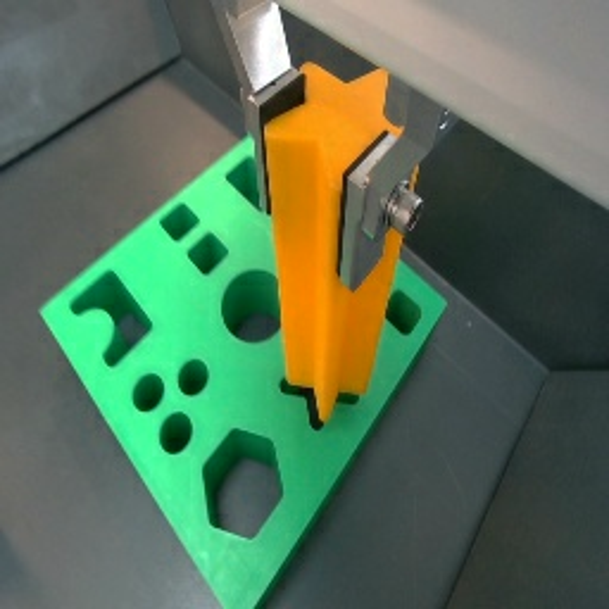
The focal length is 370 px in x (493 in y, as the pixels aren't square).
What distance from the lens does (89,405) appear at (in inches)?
12.08

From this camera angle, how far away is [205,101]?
485 millimetres

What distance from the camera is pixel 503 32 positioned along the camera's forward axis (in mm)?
66

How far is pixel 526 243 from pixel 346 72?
0.200 metres

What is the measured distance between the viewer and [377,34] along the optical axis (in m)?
0.084

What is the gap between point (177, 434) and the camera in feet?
0.893

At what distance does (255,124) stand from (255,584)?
18.8 centimetres

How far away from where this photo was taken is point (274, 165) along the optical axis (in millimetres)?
135

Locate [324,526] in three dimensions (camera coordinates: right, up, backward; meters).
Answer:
(0.020, -0.124, -0.274)

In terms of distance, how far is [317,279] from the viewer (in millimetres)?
162

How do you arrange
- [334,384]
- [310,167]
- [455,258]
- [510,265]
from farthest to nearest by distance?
[455,258]
[510,265]
[334,384]
[310,167]

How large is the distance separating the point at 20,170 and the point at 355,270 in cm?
45.7

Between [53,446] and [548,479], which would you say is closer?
[548,479]

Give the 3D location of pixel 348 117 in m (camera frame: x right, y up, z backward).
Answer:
(0.018, 0.050, -0.132)

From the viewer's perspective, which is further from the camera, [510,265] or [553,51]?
[510,265]

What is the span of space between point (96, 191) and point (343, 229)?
37.9 centimetres

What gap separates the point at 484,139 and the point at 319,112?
207 millimetres

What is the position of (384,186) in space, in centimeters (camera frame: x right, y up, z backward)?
(2.6, 2.7, -11.1)

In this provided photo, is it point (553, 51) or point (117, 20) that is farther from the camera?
point (117, 20)

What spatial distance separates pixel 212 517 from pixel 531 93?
0.249m

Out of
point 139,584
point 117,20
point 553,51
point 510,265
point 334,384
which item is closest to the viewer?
point 553,51

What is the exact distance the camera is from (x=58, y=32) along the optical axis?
43.6 centimetres

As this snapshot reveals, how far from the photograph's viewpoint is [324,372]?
19.0 cm
